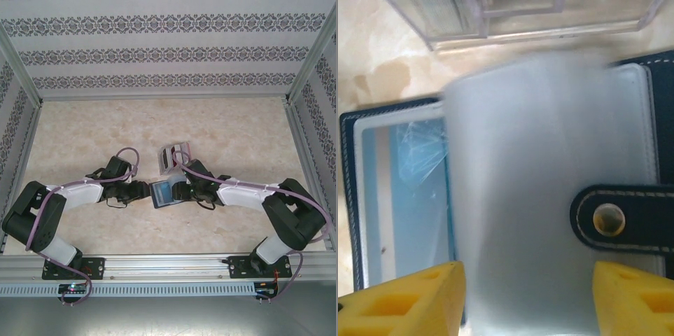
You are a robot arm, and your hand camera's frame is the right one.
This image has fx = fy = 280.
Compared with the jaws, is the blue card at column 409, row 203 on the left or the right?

Left.

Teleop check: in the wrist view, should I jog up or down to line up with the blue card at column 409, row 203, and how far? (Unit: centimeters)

0.8 cm up.

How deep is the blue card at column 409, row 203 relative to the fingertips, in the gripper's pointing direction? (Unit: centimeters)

3.3 cm.

